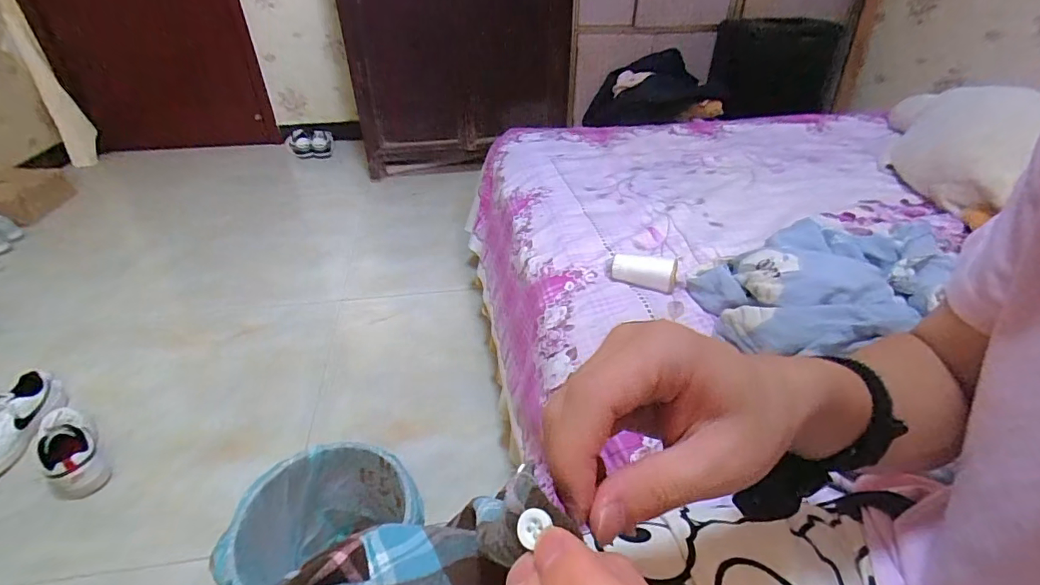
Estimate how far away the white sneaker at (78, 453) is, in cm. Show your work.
Edge pixels: (53, 411), (87, 496)
Actual size across the view: about 19.9 cm
Apparent size = sqrt((87 - 53)^2 + (496 - 411)^2) = 92 px
Focal length: about 480 px
Distance = focal length * actual size / apparent size = 480 * 19.9 / 92 = 103.8 cm
